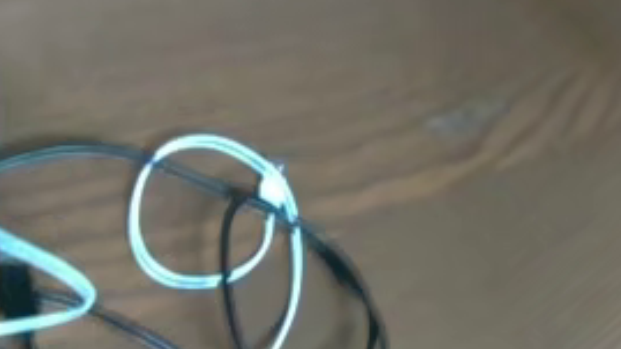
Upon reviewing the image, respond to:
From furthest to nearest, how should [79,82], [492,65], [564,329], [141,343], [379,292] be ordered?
[492,65] > [564,329] > [379,292] > [79,82] > [141,343]

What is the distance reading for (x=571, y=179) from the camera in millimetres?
566

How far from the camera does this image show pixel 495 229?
1.651 ft

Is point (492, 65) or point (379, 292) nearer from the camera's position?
point (379, 292)

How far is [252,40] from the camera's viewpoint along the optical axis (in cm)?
45.7

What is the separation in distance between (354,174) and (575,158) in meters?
0.219

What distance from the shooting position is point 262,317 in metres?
0.391

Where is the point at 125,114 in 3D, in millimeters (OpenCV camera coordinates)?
(-94, -31, 395)

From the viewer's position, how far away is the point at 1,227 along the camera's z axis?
0.343 metres

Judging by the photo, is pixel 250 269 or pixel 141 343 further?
pixel 250 269

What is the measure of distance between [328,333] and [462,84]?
22.6 cm

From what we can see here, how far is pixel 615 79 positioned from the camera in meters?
0.652

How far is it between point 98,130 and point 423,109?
223 millimetres

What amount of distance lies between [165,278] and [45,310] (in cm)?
5.8

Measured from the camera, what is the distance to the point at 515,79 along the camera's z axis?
0.577 m

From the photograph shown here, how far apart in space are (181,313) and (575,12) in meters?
0.466

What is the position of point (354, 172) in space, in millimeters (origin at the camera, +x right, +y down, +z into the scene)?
(27, -1, 459)

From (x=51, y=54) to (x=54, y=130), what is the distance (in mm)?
42

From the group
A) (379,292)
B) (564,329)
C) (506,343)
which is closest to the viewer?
(379,292)

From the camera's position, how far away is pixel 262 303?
1.293 ft

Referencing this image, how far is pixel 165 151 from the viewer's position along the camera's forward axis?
398 millimetres

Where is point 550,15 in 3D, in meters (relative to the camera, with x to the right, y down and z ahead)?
(0.208, -0.137, 0.636)

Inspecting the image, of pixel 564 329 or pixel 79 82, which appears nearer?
pixel 79 82
